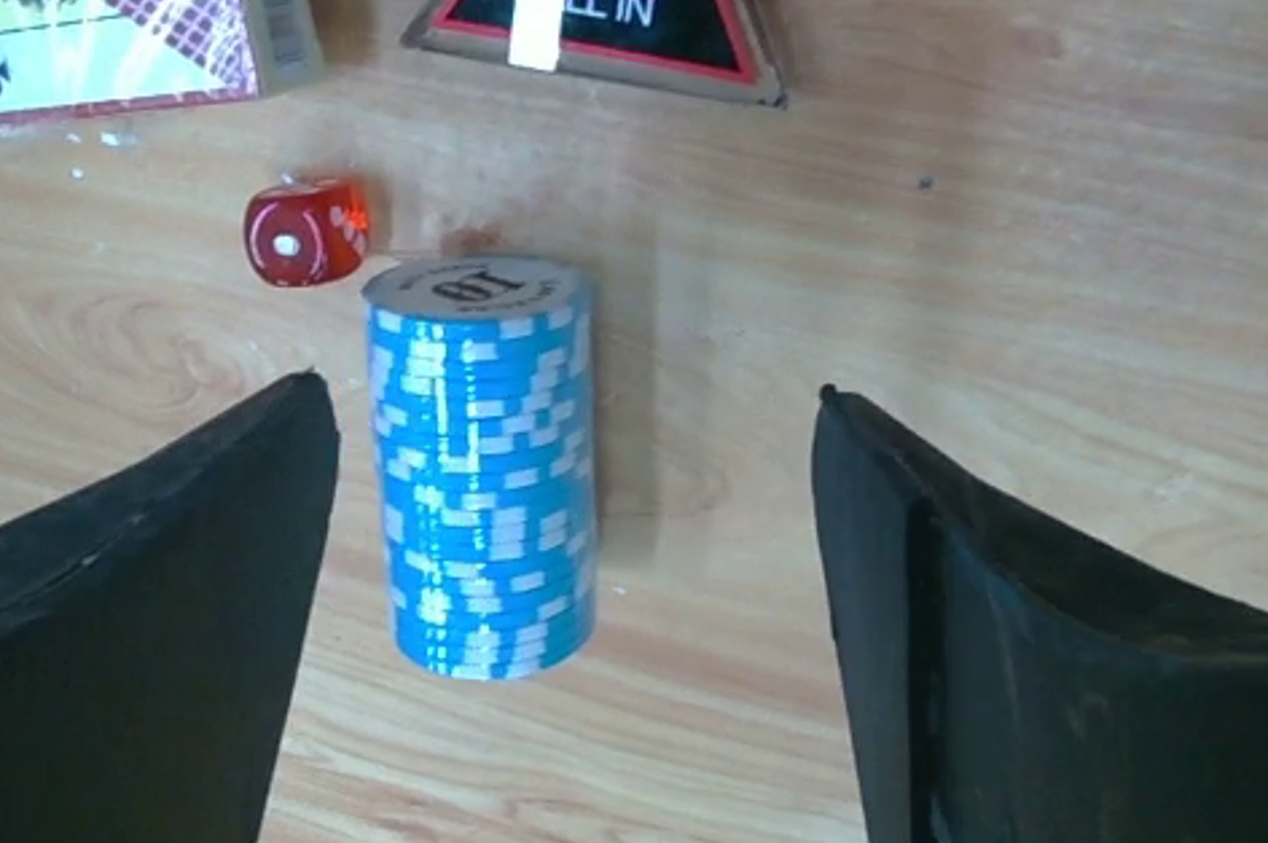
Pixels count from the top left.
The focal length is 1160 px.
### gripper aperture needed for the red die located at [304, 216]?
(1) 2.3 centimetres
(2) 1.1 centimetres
(1) 2.3 centimetres

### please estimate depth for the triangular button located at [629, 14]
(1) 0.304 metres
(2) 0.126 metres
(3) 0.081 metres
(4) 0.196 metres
(4) 0.196 metres

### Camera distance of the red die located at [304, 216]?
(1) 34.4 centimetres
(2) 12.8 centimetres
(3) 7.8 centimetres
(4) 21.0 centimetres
(4) 21.0 centimetres

